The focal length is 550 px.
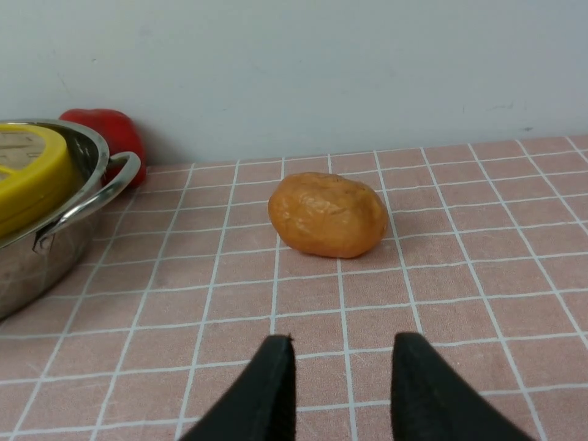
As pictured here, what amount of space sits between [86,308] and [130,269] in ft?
0.158

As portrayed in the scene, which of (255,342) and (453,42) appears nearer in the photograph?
(255,342)

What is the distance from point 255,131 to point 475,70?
0.751 feet

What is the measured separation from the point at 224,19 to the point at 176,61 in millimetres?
65

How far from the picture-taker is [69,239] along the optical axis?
41.6 centimetres

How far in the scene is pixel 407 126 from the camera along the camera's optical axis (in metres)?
0.573

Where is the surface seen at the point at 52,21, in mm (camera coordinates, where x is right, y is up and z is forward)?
(-221, 183, 530)

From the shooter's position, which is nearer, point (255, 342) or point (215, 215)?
point (255, 342)

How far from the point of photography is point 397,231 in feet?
1.467

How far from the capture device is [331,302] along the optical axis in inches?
15.13

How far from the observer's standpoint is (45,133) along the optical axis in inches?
18.09

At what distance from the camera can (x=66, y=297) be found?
424mm

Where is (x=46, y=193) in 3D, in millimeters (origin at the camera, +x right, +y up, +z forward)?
(-173, 19, 400)

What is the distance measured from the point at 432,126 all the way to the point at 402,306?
26.3cm

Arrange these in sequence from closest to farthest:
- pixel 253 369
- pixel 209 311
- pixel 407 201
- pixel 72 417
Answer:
pixel 253 369 < pixel 72 417 < pixel 209 311 < pixel 407 201

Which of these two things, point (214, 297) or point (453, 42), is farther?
point (453, 42)

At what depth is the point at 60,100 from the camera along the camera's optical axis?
1.899 ft

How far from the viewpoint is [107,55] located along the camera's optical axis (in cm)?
54.6

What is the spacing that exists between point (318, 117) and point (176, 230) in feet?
0.626

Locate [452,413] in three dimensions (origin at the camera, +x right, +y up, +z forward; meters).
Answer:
(0.024, -0.029, 0.081)

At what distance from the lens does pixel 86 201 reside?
390 mm

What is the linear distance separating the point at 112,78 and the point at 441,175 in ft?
1.094

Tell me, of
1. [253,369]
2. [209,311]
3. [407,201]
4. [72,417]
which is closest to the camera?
[253,369]
